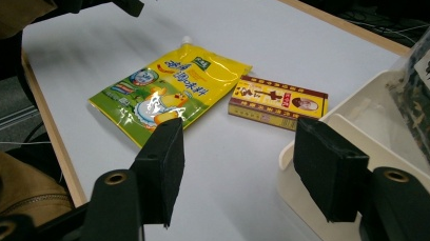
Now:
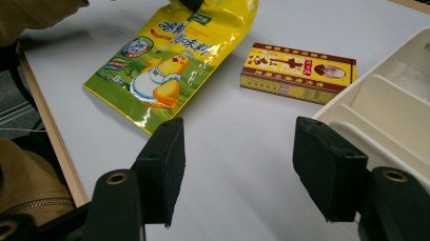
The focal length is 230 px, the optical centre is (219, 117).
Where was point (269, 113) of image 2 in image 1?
[252, 138]
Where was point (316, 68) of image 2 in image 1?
[294, 101]
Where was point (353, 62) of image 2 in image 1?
[325, 96]
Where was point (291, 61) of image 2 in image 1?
[272, 93]
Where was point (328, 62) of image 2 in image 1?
[304, 96]
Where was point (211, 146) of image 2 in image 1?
[201, 167]
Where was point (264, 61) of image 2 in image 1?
[249, 93]
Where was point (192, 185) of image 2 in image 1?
[183, 202]
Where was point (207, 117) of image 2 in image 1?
[198, 141]
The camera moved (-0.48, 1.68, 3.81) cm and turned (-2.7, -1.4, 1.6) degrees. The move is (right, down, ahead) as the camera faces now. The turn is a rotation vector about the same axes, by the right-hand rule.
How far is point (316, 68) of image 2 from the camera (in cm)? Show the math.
Match in image 1: (294, 101)
Lens distortion: small
Corrected for the turn = (294, 101) rotated by (2.7, 1.4, -1.6) degrees = (300, 88)
Shift in y = 88 - 68 = 20 px
Pixels from centre = 88 - 117 = -29 px
Depth = (focal length * move down - pixels from centre * move ahead) / shift = (230 * 1.68 - (-29) * 3.81) / 20 = (386.4 - (-110.49)) / 20 = 496.89 / 20 = 24.8 cm
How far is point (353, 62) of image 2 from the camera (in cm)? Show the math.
Match in image 1: (325, 96)
Lens distortion: small
Corrected for the turn = (325, 96) rotated by (2.7, 1.4, -1.6) degrees = (332, 82)
Shift in x = 332 - 353 = -21 px
Pixels from centre = 332 - 219 = 113 px
Depth = (focal length * move right - pixels from centre * move ahead) / shift = (230 * (-0.48) - 113 * 3.81) / (-21) = (-110.4 - 430.53) / (-21) = -540.93 / (-21) = 25.8 cm
